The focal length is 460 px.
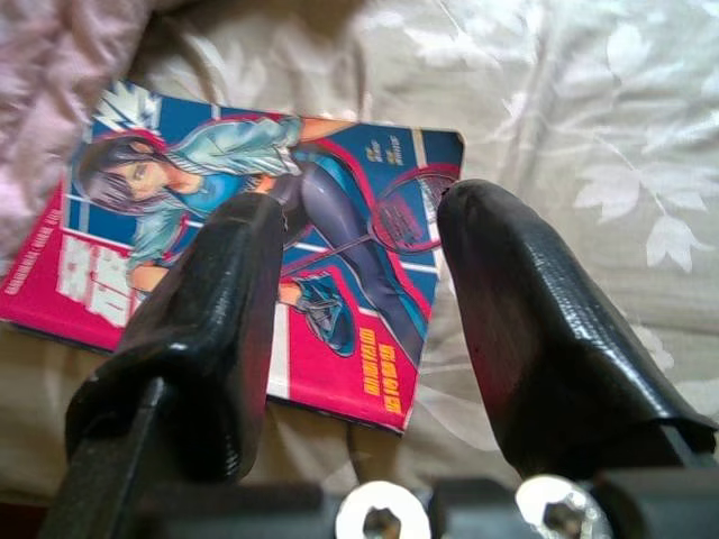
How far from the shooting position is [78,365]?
0.220 metres

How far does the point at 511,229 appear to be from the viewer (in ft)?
0.231

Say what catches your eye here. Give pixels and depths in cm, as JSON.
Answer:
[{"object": "comic book", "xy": [318, 261], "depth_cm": 22.1}]

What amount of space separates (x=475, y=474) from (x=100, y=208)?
23.2 cm

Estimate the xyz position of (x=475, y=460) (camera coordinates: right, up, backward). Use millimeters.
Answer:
(54, -86, -195)

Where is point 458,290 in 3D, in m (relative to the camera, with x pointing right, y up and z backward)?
(0.024, -0.006, -0.102)

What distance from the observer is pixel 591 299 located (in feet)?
0.200

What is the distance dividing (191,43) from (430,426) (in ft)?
0.924

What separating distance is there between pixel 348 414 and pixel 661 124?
24.4 centimetres

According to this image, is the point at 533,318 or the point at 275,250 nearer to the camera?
the point at 533,318

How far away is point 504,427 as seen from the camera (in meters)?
0.076

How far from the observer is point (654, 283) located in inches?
8.63

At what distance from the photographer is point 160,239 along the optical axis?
23.4cm

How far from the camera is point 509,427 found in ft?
0.243

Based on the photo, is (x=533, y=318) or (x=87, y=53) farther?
(x=87, y=53)

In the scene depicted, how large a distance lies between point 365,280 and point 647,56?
0.787 ft

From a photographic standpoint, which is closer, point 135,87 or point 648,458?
point 648,458

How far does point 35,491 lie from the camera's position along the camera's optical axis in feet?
0.762
